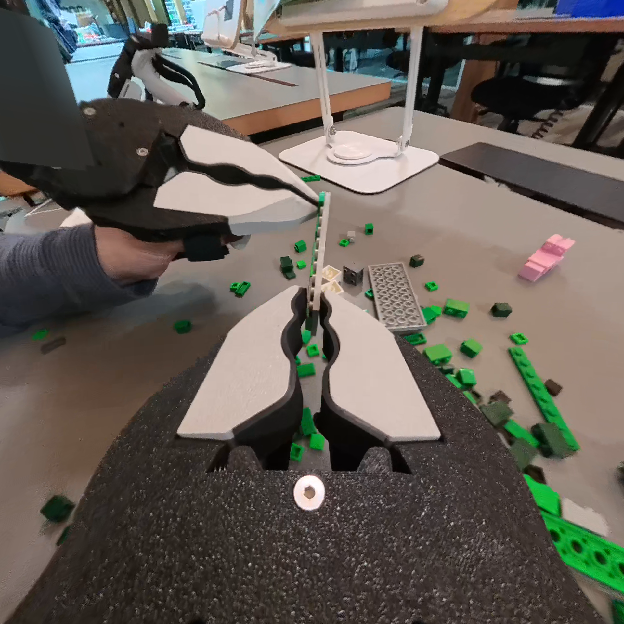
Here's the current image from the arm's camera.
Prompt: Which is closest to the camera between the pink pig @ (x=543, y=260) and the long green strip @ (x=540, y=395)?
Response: the long green strip

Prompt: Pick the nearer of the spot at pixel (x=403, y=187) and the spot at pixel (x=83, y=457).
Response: the spot at pixel (x=83, y=457)

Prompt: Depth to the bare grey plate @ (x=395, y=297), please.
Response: approximately 0.214 metres

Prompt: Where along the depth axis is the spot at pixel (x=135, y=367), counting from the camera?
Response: approximately 0.200 metres

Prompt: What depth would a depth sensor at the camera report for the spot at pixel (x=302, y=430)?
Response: approximately 0.158 metres

